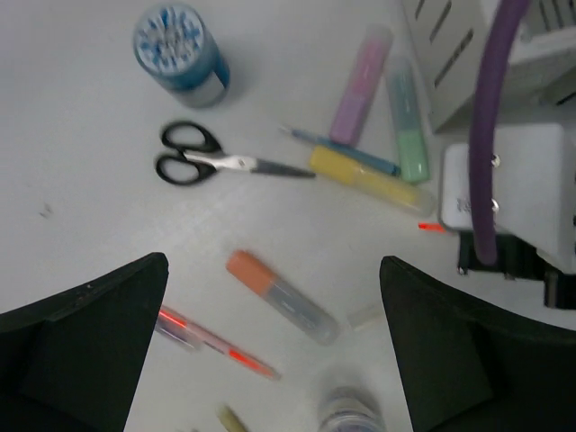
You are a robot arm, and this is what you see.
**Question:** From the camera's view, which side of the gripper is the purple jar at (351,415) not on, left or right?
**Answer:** left

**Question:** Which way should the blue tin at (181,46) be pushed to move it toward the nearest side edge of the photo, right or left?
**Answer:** left

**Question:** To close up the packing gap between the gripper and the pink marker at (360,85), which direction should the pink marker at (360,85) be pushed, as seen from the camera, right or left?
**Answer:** left

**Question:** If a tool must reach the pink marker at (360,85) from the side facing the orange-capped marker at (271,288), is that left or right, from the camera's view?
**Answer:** left

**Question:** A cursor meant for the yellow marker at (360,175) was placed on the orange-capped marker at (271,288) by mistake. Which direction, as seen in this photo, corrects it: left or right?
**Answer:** right

